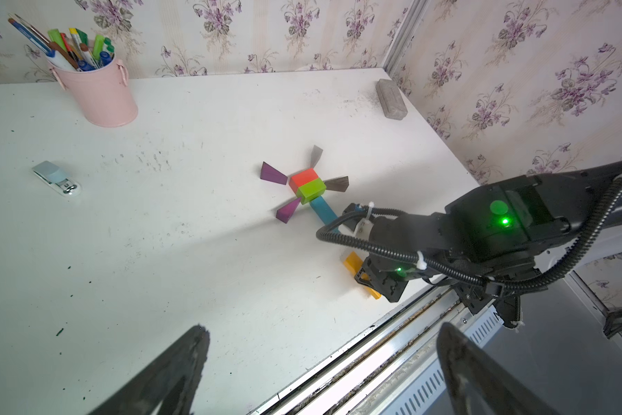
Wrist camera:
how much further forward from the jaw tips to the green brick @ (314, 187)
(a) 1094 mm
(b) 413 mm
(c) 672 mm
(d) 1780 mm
(b)
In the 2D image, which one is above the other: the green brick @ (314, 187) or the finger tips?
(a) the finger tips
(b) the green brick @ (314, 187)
(b)
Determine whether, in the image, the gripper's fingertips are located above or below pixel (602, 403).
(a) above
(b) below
(a)
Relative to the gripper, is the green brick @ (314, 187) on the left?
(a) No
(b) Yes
(b)
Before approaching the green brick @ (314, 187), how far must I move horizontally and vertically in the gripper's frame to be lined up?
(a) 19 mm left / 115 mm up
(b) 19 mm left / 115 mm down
(b)
